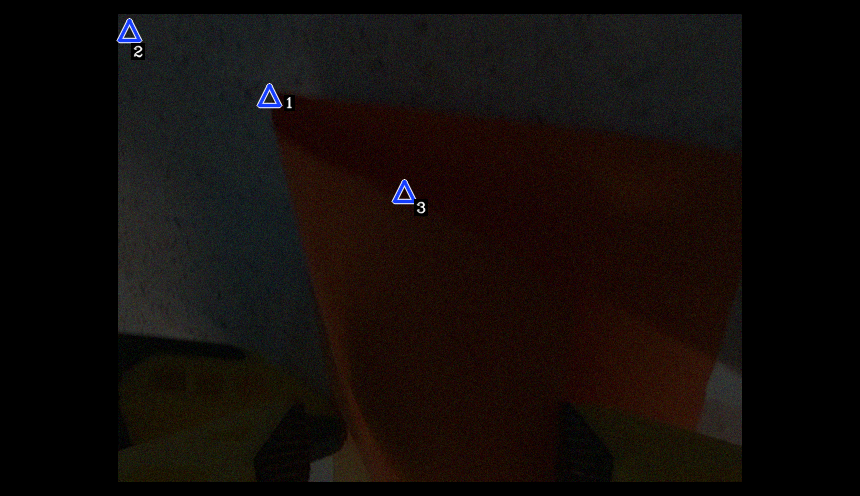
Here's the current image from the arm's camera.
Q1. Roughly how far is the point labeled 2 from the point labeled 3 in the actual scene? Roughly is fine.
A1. 5 inches

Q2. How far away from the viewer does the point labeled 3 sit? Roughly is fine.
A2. 5 inches

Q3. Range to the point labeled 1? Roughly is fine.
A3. 6 inches

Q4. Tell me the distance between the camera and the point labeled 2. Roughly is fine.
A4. 7 inches

